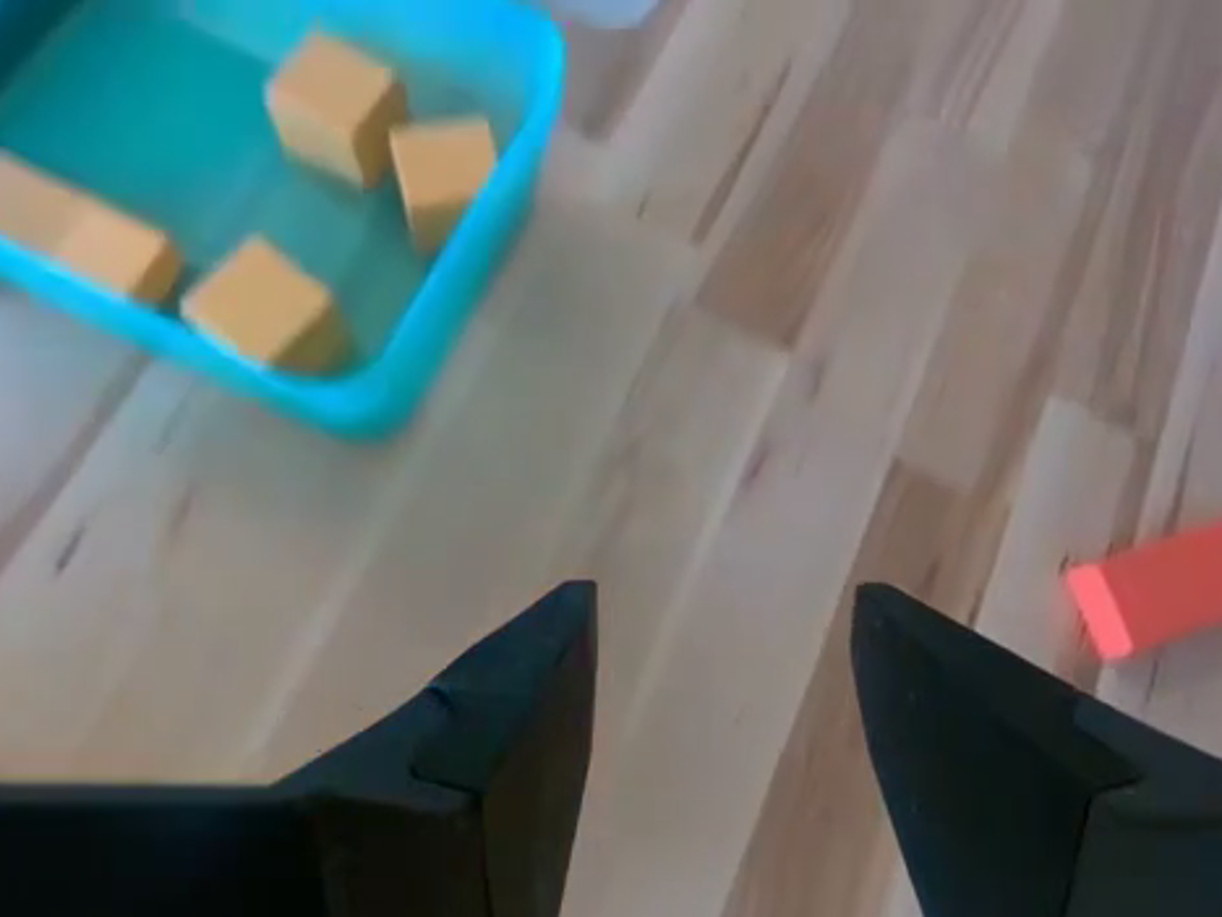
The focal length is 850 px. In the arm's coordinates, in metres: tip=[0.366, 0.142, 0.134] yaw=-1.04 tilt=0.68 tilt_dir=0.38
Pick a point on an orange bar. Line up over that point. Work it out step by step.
Orange bar: pixel (1186, 583)
Spot straight below the gripper: (636, 701)
Error right in the image: about 0.175 m
Error up in the image: about 0.036 m
Image right, in the arm's axes = (cos(yaw), sin(yaw)) = (cos(-1.04), sin(-1.04)) = (0.506, -0.862)
Image up, in the arm's axes = (-sin(yaw), cos(yaw)) = (0.862, 0.506)
Move = error right * image right + error up * image up = 0.175 * (0.506, -0.862) + 0.036 * (0.862, 0.506) = (0.120, -0.133) m
Target = tip + move = (0.366, 0.142) + (0.120, -0.133) = (0.486, 0.009) m
Distance to move = sqrt(0.120^2 + (-0.133)^2) = 0.179 m
Lined up before moving (within 0.02 m)? 0.179 >= 0.02, so no
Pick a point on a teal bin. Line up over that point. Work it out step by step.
Teal bin: pixel (113, 87)
Spot straight below the gripper: (636, 701)
Error right in the image: about -0.179 m
Error up in the image: about 0.195 m
Image right, in the arm's axes = (cos(yaw), sin(yaw)) = (cos(-1.04), sin(-1.04)) = (0.506, -0.862)
Image up, in the arm's axes = (-sin(yaw), cos(yaw)) = (0.862, 0.506)
Move = error right * image right + error up * image up = -0.179 * (0.506, -0.862) + 0.195 * (0.862, 0.506) = (0.078, 0.253) m
Target = tip + move = (0.366, 0.142) + (0.078, 0.253) = (0.444, 0.395) m
Distance to move = sqrt(0.078^2 + 0.253^2) = 0.265 m
Lined up before moving (within 0.02 m)? 0.265 >= 0.02, so no
